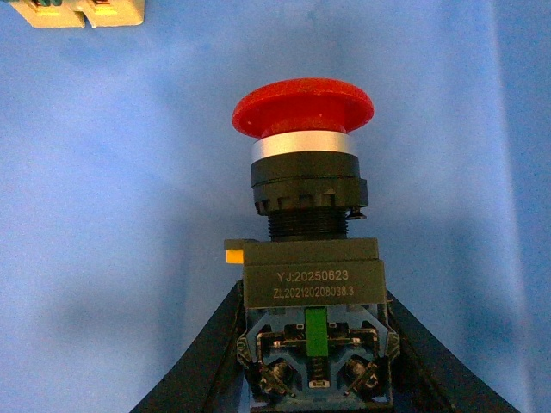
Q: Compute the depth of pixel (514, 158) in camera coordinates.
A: 0.117m
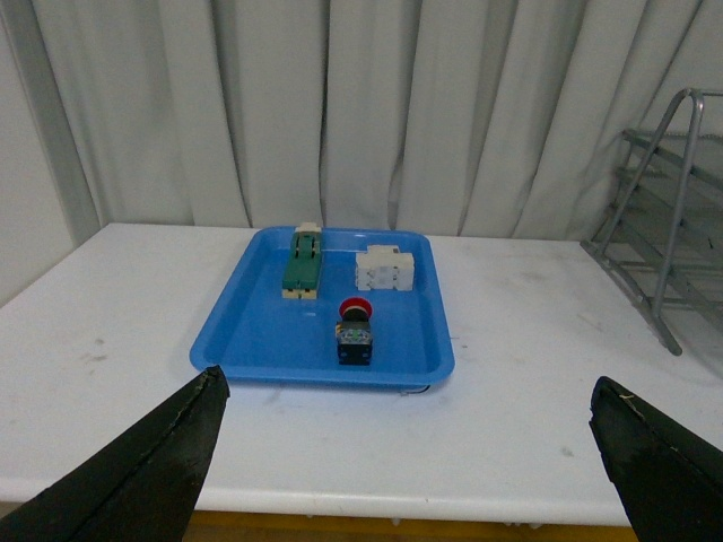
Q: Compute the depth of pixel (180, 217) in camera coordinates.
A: 0.750m
